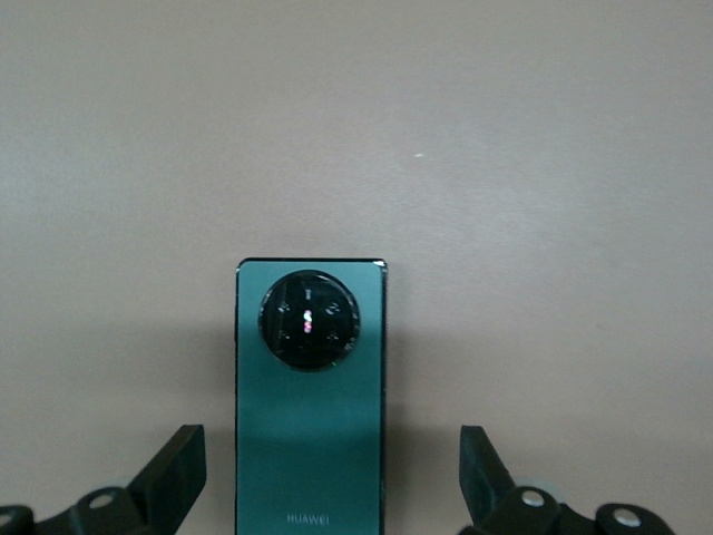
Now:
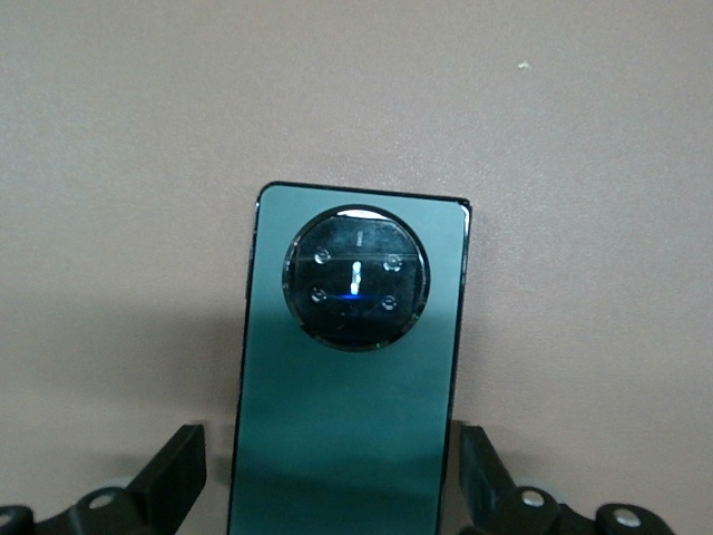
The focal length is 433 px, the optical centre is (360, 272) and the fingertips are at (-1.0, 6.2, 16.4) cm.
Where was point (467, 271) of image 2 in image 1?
[387, 307]
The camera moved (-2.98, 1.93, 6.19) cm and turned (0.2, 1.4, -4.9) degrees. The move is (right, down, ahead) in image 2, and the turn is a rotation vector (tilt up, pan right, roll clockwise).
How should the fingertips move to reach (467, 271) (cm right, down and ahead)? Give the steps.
Match in image 1: (387, 307)
Lens distortion: small
With the camera's turn undone = (387, 307) rotated by (-0.2, -1.4, 4.9) degrees = (373, 310)
Parallax in x = 373 - 467 = -94 px
Pixels from centre = 373 - 360 = 13 px
Depth = (focal length · move right - pixels from centre · move ahead) / parallax = (433 · (-2.98) - 13 · 6.19) / (-94) = (-1290.34 - 80.47) / (-94) = -1370.81 / (-94) = 14.6 cm
Right of the camera = (x - centre x) · depth / focal length = (467 - 360) · 14.6 / 433 = 3.6 cm
Down from the camera = (y - centre y) · depth / focal length = (271 - 272) · 14.6 / 433 = 0.0 cm
Offset = (right, down, depth) - fingertips = (3.6, 0.0, 14.6) - (-1.0, 6.2, 16.4) = (4.6, -6.2, -1.8) cm
Between the fingers? no
